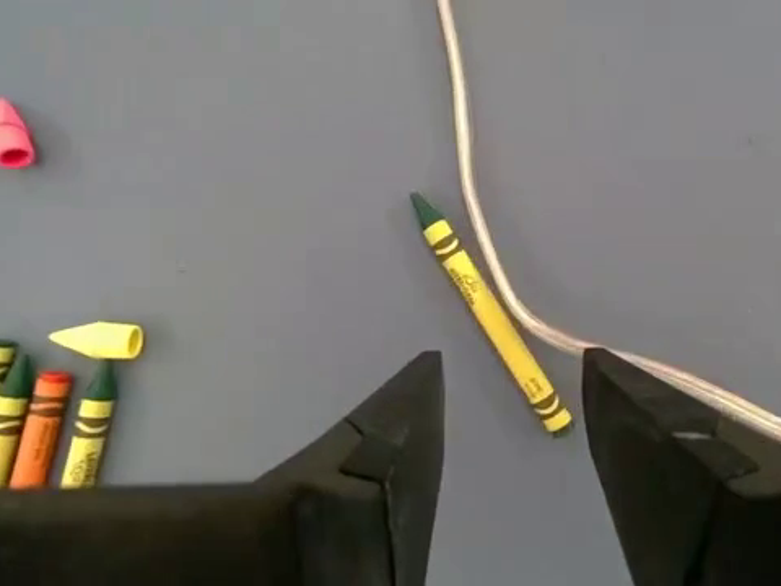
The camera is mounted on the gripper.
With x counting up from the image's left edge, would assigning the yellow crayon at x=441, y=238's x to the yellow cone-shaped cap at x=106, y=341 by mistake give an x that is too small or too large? too large
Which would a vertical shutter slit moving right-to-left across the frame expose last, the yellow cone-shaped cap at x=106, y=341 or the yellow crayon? the yellow cone-shaped cap
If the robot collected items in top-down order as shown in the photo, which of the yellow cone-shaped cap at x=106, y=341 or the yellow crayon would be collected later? the yellow cone-shaped cap
